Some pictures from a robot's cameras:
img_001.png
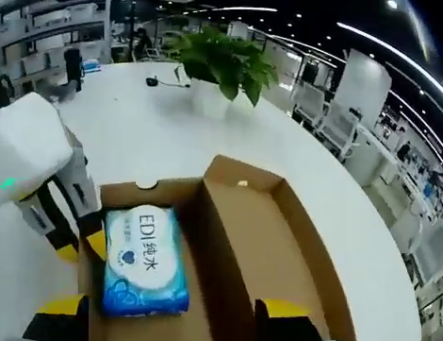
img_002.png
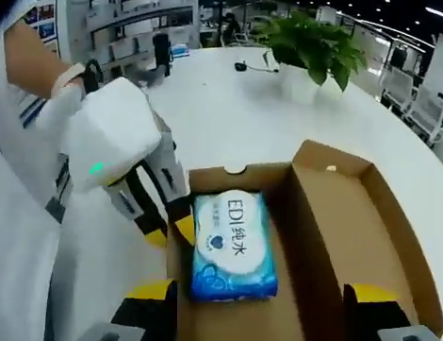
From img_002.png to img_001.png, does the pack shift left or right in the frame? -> Left.
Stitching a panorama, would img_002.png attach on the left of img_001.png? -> Yes.
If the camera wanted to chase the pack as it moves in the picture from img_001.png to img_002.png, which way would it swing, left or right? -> Right.
